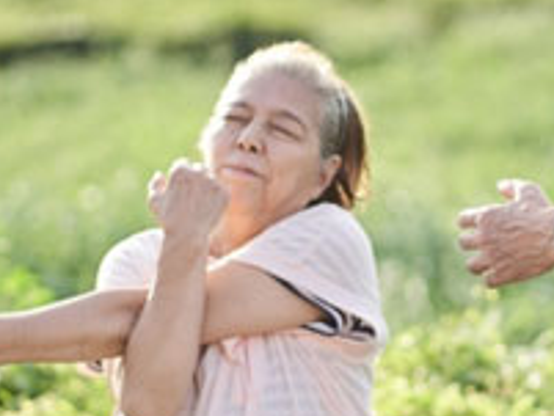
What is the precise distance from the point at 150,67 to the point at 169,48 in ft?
3.86

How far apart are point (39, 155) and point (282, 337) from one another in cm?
834

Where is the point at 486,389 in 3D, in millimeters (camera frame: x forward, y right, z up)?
(5582, 524, -455)

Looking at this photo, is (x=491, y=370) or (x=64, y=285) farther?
(x=64, y=285)

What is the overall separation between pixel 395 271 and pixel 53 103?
6.79 metres

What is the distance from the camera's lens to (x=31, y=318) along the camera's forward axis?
3066mm

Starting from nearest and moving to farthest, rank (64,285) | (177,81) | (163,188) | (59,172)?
(163,188)
(64,285)
(59,172)
(177,81)

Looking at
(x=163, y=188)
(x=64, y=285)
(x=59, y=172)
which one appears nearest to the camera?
(x=163, y=188)

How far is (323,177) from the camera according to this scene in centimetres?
326

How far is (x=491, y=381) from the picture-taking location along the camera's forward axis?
5.53 metres

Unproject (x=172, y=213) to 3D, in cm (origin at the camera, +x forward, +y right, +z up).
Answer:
(296, -14, -1)

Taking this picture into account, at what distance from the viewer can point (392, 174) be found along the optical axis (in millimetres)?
9832

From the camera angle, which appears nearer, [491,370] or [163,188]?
[163,188]

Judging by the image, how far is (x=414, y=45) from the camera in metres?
16.2

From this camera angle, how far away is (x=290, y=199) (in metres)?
3.22

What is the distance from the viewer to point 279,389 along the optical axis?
312cm

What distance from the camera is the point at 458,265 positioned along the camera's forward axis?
7563 mm

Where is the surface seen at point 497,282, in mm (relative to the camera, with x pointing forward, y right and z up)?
(2949, 291, -98)

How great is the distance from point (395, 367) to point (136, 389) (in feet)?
8.27

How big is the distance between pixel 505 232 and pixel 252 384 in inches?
16.8

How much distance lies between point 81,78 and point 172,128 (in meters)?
3.26

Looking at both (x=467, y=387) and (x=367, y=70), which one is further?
(x=367, y=70)

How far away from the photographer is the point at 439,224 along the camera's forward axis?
26.3 feet
